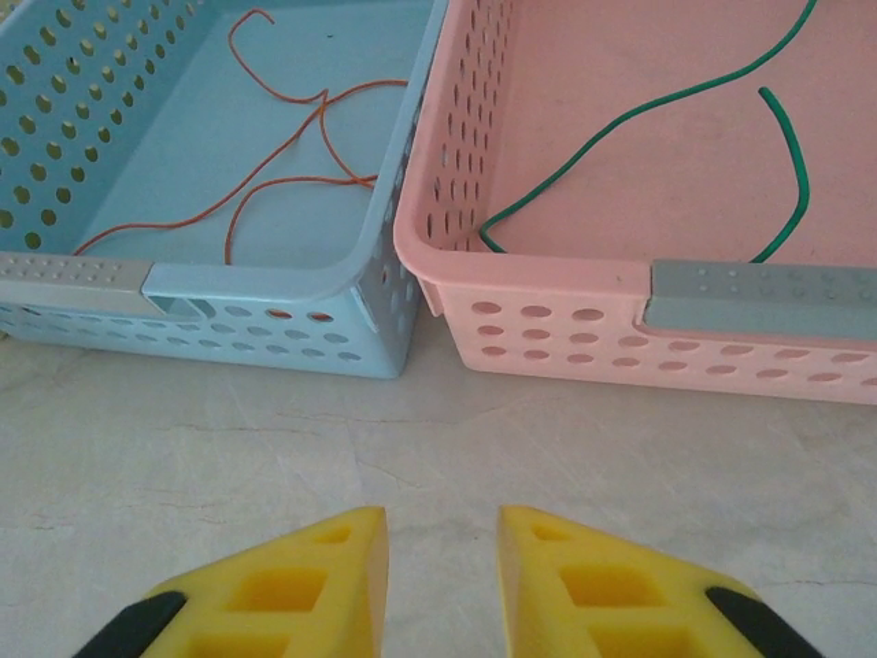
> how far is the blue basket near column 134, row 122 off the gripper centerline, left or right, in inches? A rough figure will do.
7 in to the left
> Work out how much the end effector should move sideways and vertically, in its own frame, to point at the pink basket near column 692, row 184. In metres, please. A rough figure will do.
0.11 m to the right and 0.03 m up
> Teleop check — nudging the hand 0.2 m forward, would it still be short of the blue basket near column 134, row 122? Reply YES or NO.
YES
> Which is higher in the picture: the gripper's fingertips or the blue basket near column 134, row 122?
the blue basket near column 134, row 122
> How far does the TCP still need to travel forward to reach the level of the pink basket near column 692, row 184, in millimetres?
173 mm
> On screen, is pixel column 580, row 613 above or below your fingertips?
below
